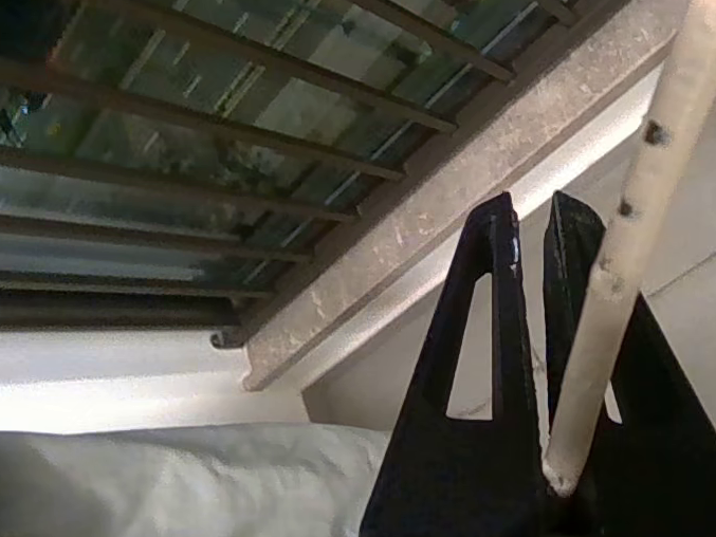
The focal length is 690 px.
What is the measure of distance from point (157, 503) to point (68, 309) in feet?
1.946

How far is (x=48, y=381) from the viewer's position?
1.257 m

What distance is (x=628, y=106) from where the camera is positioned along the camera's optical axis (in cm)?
109.7

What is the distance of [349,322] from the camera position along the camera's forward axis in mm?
1469

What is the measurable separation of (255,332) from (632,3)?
99.0 centimetres

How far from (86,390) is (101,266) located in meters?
0.239

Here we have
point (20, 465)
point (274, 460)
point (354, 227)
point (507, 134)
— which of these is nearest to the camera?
point (20, 465)

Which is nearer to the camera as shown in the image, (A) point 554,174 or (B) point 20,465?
(B) point 20,465

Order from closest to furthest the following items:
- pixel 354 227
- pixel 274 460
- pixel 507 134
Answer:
pixel 274 460, pixel 507 134, pixel 354 227

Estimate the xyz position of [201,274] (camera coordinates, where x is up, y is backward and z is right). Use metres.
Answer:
(-0.008, -1.343, -0.284)

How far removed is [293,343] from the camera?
4.772 feet

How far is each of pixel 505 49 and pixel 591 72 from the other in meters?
0.138

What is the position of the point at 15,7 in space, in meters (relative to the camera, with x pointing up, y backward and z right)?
(0.248, -0.697, -0.320)

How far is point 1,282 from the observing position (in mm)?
1107

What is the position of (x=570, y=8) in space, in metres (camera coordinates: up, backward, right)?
(0.386, -0.966, 0.314)

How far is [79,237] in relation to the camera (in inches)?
42.15

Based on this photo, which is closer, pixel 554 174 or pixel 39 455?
pixel 39 455

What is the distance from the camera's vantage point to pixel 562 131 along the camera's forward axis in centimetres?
104.5

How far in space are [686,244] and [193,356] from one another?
0.994 metres

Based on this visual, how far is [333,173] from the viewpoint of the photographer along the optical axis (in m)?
1.172

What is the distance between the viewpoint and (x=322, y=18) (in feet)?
2.763

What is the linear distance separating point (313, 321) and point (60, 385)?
44.9cm

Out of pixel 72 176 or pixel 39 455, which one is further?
pixel 72 176
